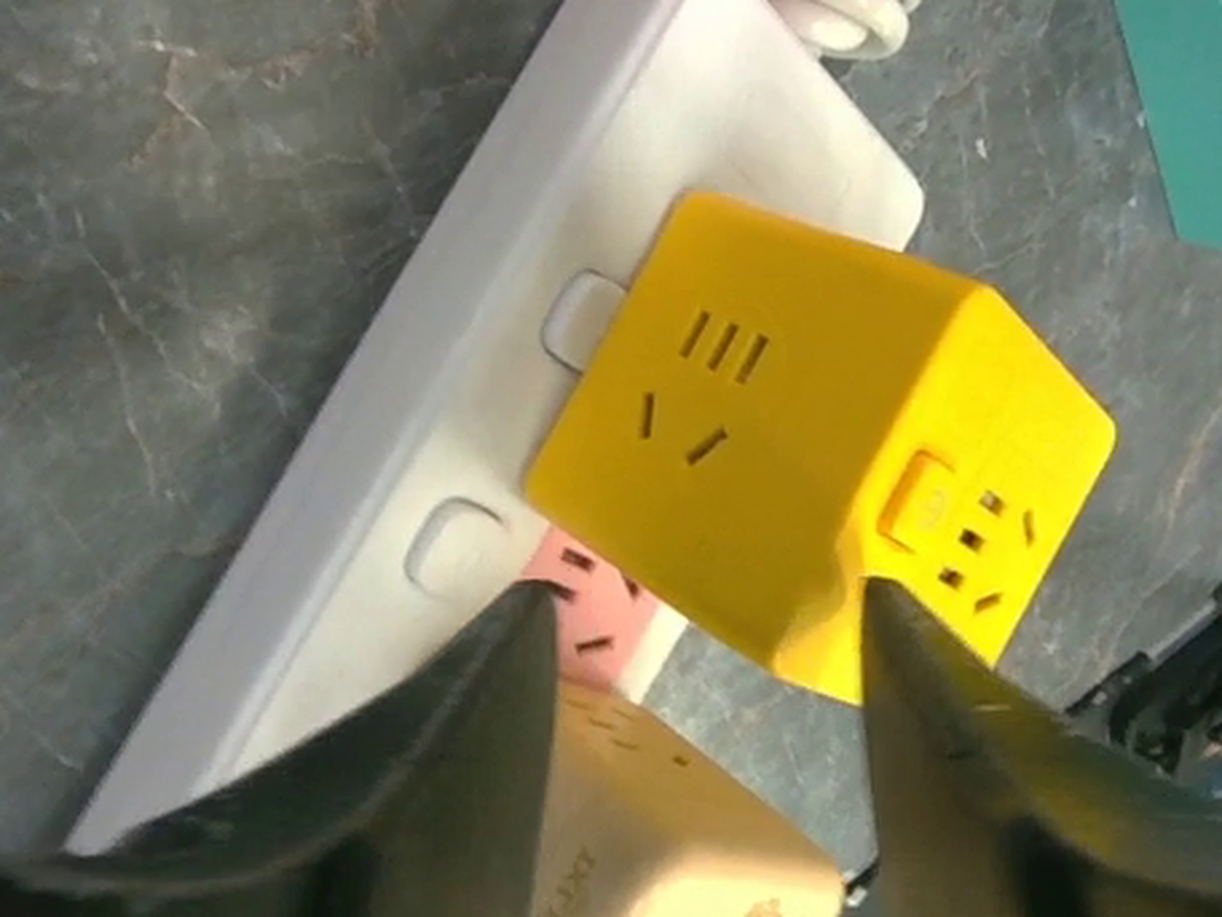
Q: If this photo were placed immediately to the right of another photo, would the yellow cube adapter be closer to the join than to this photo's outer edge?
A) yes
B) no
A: B
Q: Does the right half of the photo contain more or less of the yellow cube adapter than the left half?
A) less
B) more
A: B
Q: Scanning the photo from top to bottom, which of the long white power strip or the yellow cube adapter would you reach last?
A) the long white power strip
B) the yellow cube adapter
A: B
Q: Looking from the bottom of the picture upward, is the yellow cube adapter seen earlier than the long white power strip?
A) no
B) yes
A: B
